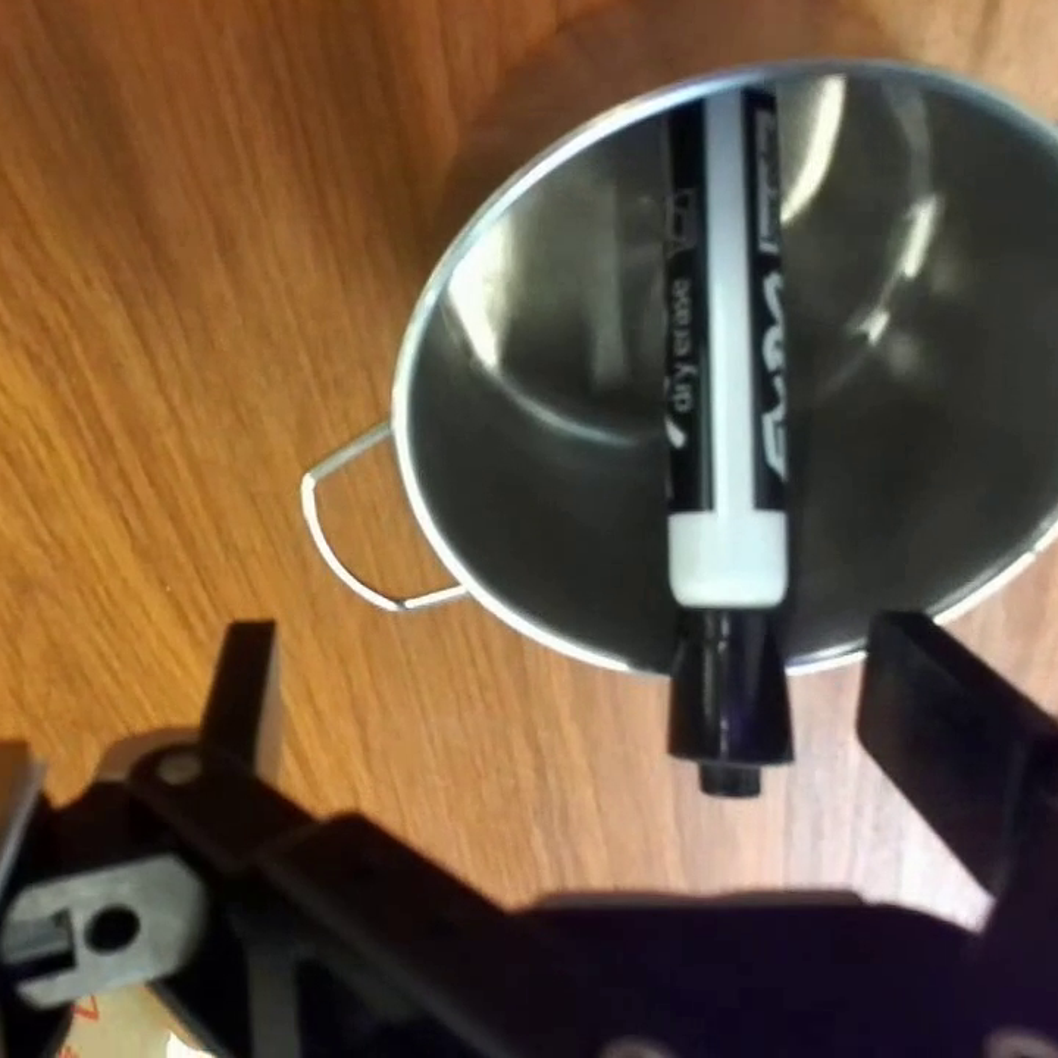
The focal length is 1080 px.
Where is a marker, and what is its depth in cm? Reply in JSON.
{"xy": [731, 717], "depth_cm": 16.1}
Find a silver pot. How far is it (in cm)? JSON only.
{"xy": [972, 335], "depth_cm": 17.2}
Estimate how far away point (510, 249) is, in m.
0.206
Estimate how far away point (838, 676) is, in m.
0.270
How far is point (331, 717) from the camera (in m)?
0.295
